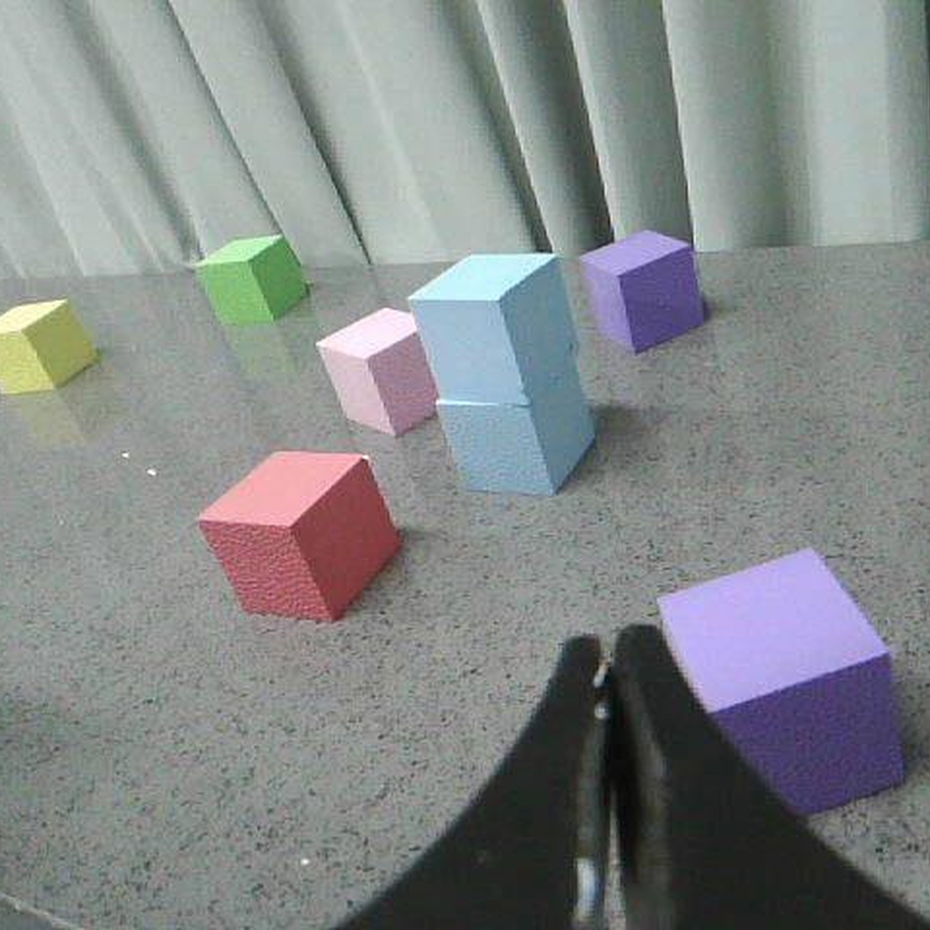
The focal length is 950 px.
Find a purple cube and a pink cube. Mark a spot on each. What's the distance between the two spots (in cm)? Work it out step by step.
Purple cube: pixel (775, 648), depth ≈ 31.2 cm
Pink cube: pixel (374, 363), depth ≈ 61.0 cm
Difference across the image ≈ 23.4 cm
Depth difference = 61.0 - 31.2 = 29.8 cm
Straight-line distance = √(difference across the image² + depth difference²) = √(23.4² + 29.8²) = 37.9 cm
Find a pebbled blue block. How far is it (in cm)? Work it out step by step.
Position in the image: (496, 328)
Edge pixels: (425, 349), (569, 309)
Span in pixels = √((569 - 425)² + (349 - 309)²) = 149 px
Physical span ≈ 8.1 cm
Depth = focal length × physical span / span in pixels = 950 × 8.1 / 149 = 51.6 cm
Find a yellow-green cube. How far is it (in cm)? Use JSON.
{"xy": [39, 340], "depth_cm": 84.4}
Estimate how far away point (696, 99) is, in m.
0.746
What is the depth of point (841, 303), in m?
0.661
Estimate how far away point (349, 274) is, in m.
0.958
